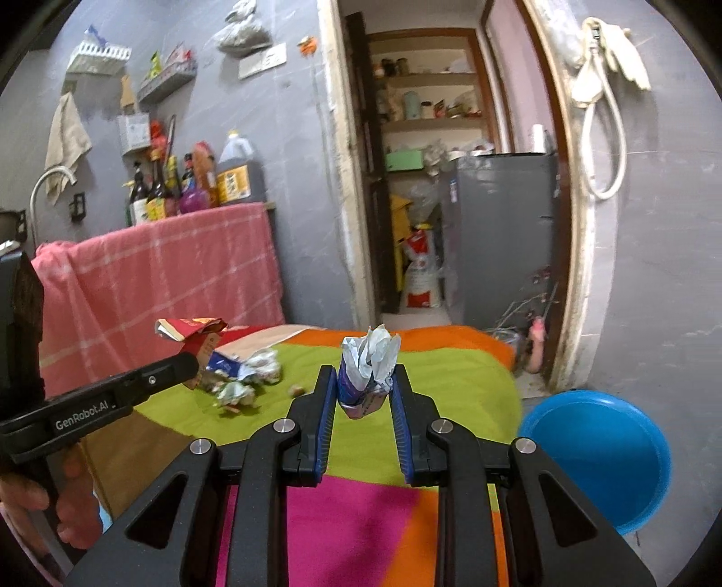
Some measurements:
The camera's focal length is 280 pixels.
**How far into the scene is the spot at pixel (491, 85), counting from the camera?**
1337 mm

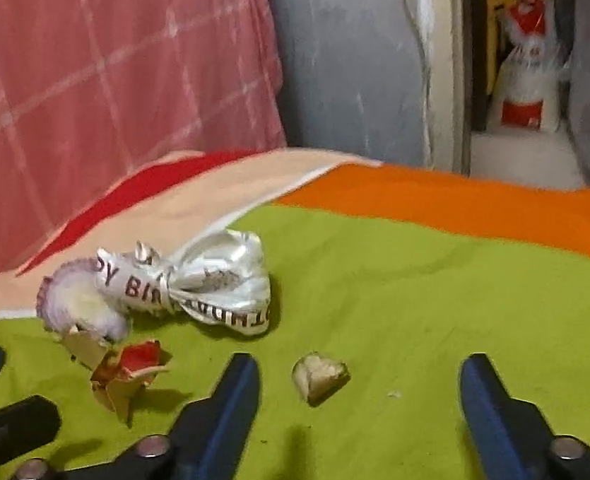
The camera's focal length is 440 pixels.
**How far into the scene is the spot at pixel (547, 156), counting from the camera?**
1168 mm

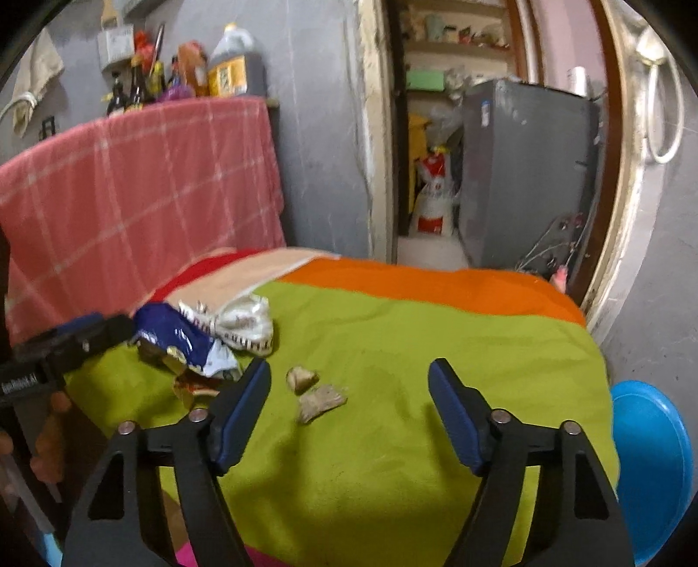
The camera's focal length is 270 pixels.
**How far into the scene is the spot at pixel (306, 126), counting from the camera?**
538 mm

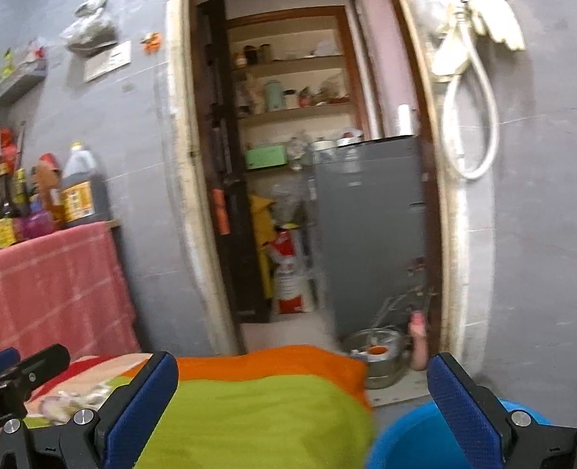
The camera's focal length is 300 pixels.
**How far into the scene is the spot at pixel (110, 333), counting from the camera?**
601 mm

